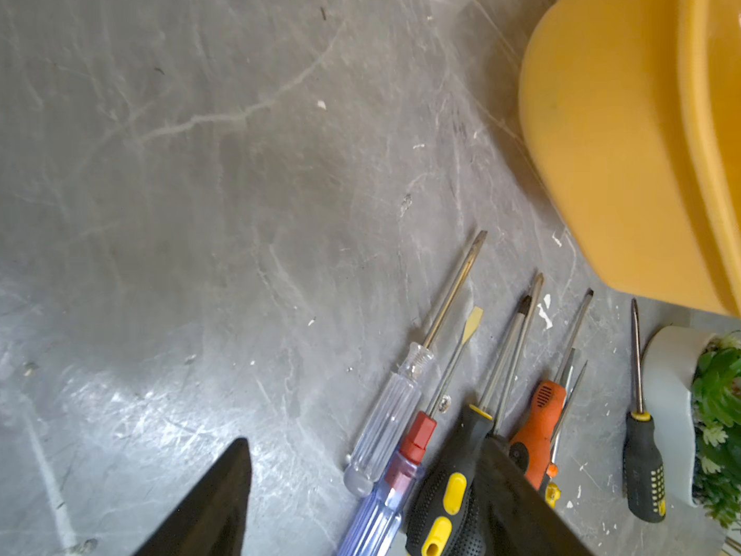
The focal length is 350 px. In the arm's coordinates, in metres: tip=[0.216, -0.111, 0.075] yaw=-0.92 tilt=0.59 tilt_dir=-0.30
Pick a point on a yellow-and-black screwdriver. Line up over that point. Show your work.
Yellow-and-black screwdriver: at (643, 460)
Where the gripper would land: (281, 360)
Offset right in the image ≈ 0.313 m
Offset up in the image ≈ -0.145 m
Image right, in the arm's axes = (cos(yaw), sin(yaw)) = (cos(-0.92), sin(-0.92)) = (0.606, -0.796)
Image up, in the arm's axes = (-sin(yaw), cos(yaw)) = (0.796, 0.606)
Move = offset right × image right + offset up × image up = 0.313 × (0.606, -0.796) + (-0.145) × (0.796, 0.606) = (0.074, -0.337) m
Goal = tip + move = (0.216, -0.111) + (0.074, -0.337) = (0.290, -0.448) m
Distance to move = √(0.074² + (-0.337)²) = 0.345 m
Lined up before the move (within 0.02 m)? 0.345 ≥ 0.02, so no
